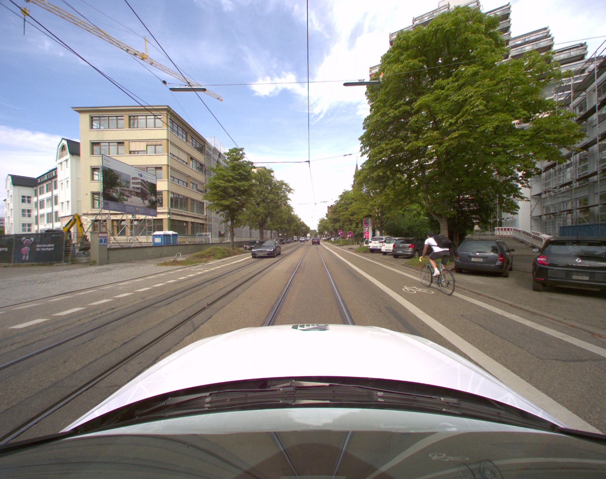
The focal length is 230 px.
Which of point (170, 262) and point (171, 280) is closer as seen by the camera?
point (171, 280)

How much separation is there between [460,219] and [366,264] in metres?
10.8

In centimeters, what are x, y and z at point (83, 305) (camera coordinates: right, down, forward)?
(-535, 158, 544)

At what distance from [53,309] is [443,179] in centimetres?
1612

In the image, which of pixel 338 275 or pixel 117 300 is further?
pixel 338 275

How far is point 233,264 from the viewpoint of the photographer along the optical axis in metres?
14.0

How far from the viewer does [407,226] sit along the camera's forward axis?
2895 centimetres

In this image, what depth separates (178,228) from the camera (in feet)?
122

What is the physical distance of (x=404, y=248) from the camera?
15.3m

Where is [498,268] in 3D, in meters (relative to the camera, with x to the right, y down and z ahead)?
(6.80, 1.06, 8.08)

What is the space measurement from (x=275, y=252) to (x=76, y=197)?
47312 millimetres

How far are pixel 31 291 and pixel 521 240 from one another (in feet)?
102

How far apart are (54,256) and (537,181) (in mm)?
39189

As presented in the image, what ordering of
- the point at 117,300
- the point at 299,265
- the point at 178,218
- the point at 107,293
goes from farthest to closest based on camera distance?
the point at 178,218
the point at 299,265
the point at 107,293
the point at 117,300

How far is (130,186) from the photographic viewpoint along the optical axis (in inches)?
654

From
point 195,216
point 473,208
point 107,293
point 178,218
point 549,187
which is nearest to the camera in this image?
point 107,293

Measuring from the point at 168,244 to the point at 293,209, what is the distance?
46.9 meters

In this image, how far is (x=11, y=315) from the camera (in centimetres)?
486

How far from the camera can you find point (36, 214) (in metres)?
66.4

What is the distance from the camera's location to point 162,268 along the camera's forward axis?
1342 cm

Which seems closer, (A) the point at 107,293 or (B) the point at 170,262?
(A) the point at 107,293

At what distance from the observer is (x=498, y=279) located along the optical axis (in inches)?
315

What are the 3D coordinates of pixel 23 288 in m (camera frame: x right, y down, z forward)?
(-9.82, 1.72, 7.83)
